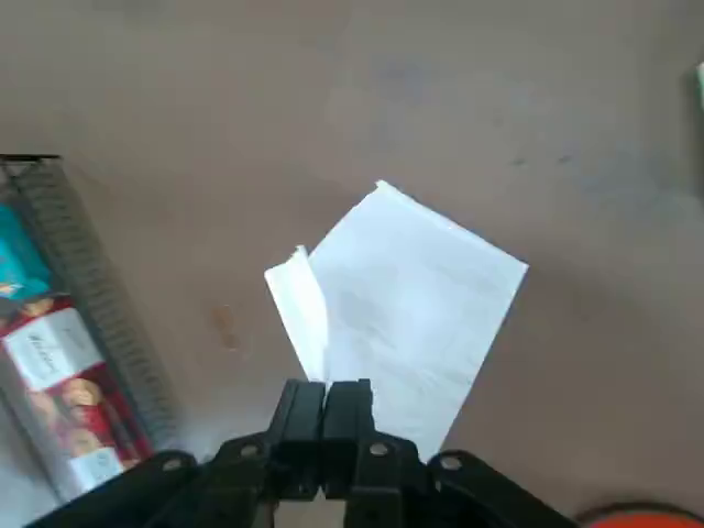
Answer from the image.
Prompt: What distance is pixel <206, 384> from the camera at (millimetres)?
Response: 497 millimeters

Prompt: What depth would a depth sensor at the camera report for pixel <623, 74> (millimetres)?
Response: 323 millimeters

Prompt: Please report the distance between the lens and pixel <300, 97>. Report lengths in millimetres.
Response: 392 millimeters

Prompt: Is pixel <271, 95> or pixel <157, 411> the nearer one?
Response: Pixel <271, 95>

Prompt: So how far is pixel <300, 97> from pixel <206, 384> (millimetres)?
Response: 336 millimeters

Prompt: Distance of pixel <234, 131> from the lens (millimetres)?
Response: 417 millimeters

